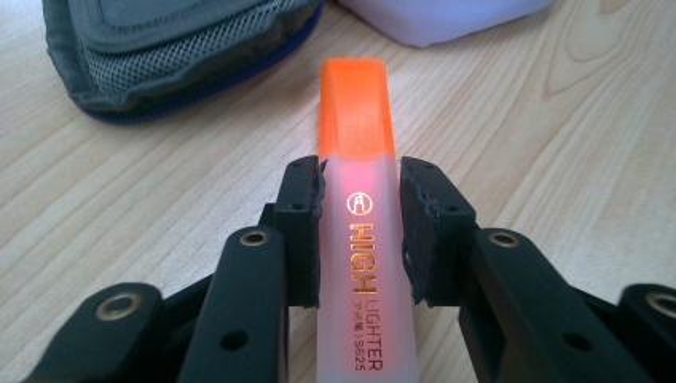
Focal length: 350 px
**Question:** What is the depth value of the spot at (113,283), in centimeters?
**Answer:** 10.4 cm

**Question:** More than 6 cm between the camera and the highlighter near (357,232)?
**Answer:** yes

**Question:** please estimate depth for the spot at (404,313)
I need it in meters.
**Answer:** 0.086 m

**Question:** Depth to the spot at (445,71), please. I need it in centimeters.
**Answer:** 14.9 cm

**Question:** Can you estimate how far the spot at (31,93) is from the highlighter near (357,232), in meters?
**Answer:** 0.135 m

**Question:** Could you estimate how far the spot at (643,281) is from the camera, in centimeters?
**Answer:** 11.7 cm

